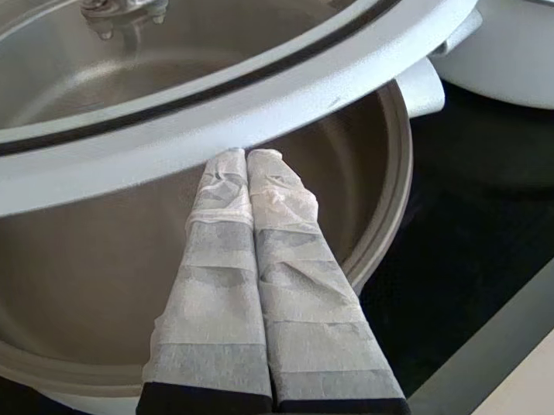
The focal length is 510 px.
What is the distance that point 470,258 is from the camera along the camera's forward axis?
15.46 inches

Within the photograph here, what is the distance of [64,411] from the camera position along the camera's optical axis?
1.041 feet

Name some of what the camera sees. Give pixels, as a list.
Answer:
- lid (110,97)

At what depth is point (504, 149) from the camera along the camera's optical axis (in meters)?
0.442

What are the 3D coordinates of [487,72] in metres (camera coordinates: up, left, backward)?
(0.110, -0.168, -0.433)

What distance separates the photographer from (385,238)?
260mm

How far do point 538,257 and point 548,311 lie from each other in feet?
0.133

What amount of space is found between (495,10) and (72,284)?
0.363m

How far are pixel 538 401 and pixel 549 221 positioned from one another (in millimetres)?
136

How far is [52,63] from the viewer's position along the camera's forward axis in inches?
15.05

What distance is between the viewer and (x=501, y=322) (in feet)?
1.213

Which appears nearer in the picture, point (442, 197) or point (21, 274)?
point (21, 274)

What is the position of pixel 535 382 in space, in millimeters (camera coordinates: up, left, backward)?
(-112, -164, -352)

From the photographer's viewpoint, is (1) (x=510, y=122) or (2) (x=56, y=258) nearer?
(2) (x=56, y=258)

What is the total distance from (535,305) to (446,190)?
103mm

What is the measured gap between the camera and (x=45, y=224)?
352 mm

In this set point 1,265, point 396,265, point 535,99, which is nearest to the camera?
point 1,265

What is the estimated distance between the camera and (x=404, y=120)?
11.88 inches
